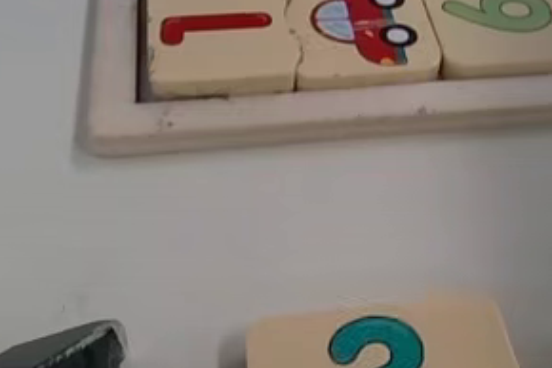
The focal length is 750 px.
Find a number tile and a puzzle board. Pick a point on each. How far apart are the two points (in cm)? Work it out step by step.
Number tile: at (219, 40), depth ≈ 13.7 cm
Puzzle board: at (434, 79), depth ≈ 13.7 cm
Offset in the image plane ≈ 4.0 cm
Depth offset = 13.7 - 13.7 = 0.0 cm
Distance = √(offset in the image plane² + depth offset²) = √(4.0² + 0.0²) = 4.0 cm
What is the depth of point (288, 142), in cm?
13.0
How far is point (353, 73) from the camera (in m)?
0.133
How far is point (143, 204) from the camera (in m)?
0.120
